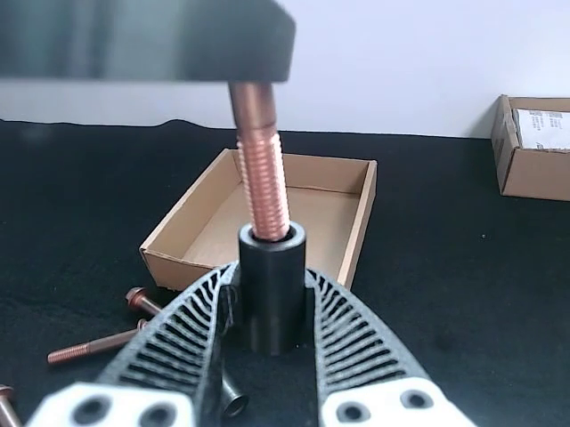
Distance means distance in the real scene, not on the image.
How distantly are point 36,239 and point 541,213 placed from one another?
473mm

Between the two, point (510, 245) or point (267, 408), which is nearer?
point (267, 408)

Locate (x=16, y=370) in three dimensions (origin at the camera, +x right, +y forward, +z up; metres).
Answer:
(-0.194, 0.297, -0.119)

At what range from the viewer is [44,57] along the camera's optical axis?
54 millimetres

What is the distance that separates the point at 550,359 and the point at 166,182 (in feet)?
1.243

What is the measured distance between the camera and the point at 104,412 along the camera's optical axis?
73 mm

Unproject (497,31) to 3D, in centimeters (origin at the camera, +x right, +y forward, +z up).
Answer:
(20.5, 38.4, 16.8)

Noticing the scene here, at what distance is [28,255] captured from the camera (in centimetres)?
38.5

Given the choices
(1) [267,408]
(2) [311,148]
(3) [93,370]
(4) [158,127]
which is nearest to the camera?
(1) [267,408]

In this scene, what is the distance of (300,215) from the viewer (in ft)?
1.239

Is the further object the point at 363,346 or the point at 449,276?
the point at 449,276

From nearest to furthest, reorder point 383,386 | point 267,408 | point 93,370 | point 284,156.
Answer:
1. point 383,386
2. point 267,408
3. point 93,370
4. point 284,156

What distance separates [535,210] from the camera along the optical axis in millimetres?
356

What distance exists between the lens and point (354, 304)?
0.350 ft

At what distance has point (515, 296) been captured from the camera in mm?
291

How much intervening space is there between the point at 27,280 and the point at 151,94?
279 mm

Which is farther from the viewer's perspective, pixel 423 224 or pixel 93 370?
pixel 423 224

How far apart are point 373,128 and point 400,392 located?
1.402 ft

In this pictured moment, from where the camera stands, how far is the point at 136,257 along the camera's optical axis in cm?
36.5

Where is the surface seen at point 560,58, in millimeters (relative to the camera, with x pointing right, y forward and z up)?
(265, 382, 143)

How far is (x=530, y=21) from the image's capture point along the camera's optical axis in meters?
0.372

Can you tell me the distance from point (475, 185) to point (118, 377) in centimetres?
38.6

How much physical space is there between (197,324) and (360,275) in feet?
0.787
